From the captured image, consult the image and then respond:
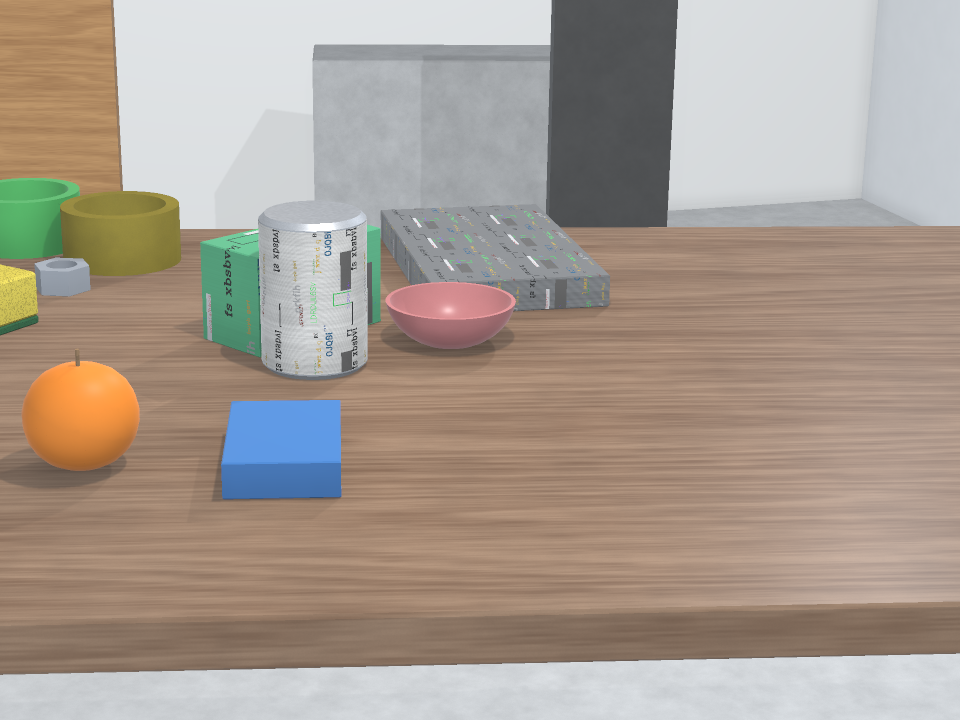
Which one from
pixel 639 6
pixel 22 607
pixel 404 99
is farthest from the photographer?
pixel 404 99

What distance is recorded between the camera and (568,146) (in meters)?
3.87

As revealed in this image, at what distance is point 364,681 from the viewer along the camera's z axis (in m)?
2.67

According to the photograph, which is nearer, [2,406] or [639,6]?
[2,406]

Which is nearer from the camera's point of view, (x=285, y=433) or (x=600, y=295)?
(x=285, y=433)

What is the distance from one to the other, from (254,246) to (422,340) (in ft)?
0.45

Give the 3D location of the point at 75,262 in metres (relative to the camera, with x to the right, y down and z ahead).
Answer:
(-0.322, -0.078, 1.420)

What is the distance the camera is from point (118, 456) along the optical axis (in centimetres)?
105.5

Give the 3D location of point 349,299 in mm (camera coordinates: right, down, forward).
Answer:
(-89, -41, 1211)

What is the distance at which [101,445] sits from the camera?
1036 millimetres

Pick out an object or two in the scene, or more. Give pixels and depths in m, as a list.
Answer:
- nut [62, 277]: 1.395 m

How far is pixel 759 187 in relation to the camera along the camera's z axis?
18.183ft

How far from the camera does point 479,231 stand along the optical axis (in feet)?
4.95

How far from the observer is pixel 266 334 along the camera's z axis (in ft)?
4.02

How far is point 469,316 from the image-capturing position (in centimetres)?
133.4

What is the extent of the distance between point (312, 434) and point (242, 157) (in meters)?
4.04

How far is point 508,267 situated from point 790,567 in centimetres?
51.0

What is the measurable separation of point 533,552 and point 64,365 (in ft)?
1.00
